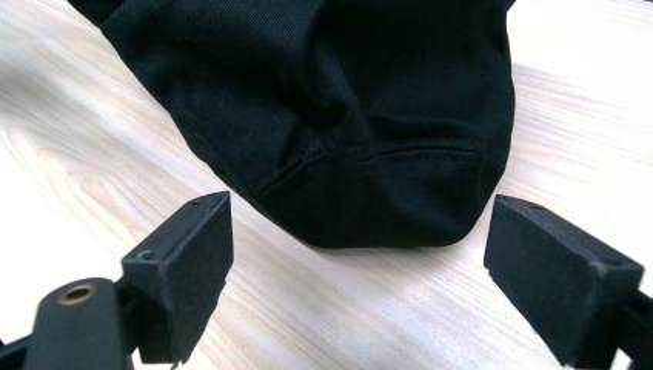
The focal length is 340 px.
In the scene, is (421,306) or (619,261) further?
(421,306)

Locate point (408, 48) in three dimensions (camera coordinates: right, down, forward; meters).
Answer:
(0.036, -0.059, 0.143)

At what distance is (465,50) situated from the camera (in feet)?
0.52

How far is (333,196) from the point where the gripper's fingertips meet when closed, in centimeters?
4.0

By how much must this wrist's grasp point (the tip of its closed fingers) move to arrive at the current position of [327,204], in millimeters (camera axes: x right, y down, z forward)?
(-8, 0, 43)

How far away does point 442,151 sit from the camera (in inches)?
5.99

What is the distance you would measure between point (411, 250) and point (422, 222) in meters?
0.03

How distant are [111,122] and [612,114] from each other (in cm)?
37.0

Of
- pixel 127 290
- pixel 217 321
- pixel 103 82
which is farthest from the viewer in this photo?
pixel 103 82

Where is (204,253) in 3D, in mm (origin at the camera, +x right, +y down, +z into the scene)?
(-28, 16, 77)

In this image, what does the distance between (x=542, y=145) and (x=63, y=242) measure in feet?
0.99

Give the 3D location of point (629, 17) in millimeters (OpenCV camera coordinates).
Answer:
(310, -171, 340)

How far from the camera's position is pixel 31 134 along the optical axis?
9.30 inches

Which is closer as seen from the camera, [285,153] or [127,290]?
[127,290]

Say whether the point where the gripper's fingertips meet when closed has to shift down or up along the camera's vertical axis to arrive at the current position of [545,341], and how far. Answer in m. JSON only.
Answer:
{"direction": "down", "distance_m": 0.028}

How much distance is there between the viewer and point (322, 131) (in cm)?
13.9

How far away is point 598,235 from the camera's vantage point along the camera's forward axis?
0.602 ft

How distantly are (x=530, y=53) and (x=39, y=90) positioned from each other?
421 millimetres

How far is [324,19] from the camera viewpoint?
0.382 feet

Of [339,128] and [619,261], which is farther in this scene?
[339,128]

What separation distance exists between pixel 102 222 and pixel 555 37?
1.321ft

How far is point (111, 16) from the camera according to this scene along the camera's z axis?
0.13 m

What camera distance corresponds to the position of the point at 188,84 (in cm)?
14.1

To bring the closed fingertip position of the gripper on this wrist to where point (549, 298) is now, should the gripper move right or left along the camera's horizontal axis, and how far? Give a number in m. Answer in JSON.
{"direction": "right", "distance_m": 0.042}

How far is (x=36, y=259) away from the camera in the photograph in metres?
0.17

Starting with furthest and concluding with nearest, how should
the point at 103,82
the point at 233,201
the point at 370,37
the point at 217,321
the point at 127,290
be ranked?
1. the point at 103,82
2. the point at 233,201
3. the point at 217,321
4. the point at 370,37
5. the point at 127,290

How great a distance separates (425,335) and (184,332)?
0.12 meters
